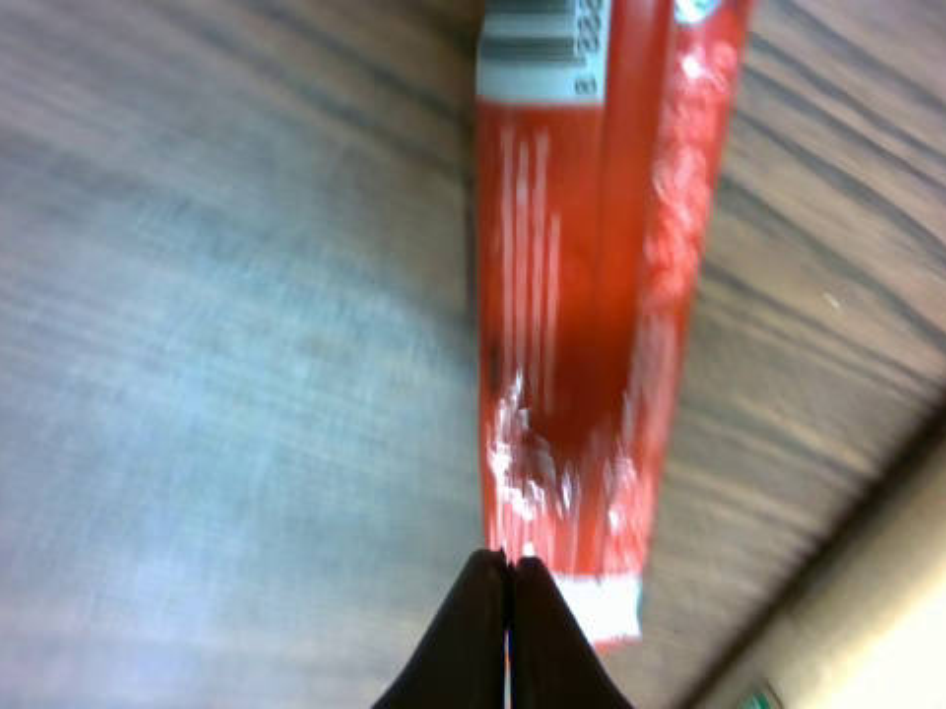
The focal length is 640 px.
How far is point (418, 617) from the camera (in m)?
0.13
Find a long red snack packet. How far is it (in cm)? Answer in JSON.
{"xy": [606, 71], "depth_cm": 7.5}
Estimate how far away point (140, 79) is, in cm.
7.4
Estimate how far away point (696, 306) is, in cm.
9.7
